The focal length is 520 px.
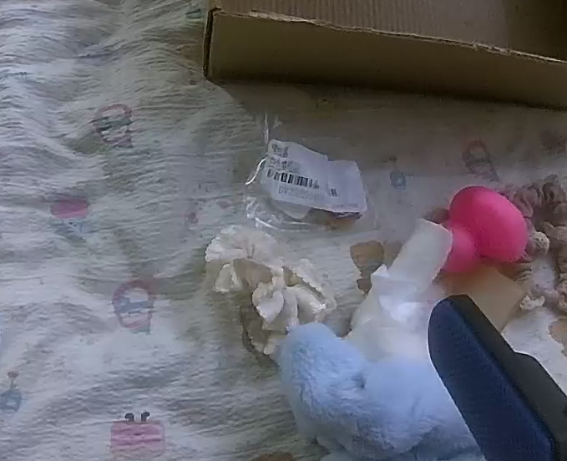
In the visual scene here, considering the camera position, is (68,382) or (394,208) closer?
(68,382)

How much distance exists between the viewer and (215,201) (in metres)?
0.254

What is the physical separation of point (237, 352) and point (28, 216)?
122mm

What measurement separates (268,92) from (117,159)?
91mm

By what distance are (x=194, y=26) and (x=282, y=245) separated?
0.147 metres

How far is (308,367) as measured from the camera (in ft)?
0.582

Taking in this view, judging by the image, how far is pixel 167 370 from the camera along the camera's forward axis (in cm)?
21.8

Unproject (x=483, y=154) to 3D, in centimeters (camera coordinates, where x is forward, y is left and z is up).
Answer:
(29.8, -12.4, 4.3)

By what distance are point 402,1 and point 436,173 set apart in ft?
0.397

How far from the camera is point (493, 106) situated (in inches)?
12.27

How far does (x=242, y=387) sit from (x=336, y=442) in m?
0.055

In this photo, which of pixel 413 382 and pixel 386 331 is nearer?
pixel 413 382

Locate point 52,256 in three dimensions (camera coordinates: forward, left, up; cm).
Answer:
(23.3, 11.1, -1.5)

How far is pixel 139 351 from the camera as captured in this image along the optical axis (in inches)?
8.71

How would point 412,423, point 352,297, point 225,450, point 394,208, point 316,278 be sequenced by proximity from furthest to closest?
point 394,208, point 352,297, point 316,278, point 225,450, point 412,423

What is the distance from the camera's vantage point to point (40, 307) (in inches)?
8.67

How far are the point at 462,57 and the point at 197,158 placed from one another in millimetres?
141

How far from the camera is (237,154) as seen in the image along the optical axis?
26.1 cm

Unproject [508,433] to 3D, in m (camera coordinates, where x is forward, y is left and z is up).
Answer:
(0.081, -0.041, -0.037)

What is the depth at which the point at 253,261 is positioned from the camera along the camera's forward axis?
228mm

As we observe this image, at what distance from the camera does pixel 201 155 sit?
255 mm

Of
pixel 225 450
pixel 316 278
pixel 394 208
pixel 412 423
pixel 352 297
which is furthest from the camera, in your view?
pixel 394 208

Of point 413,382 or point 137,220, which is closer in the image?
point 413,382
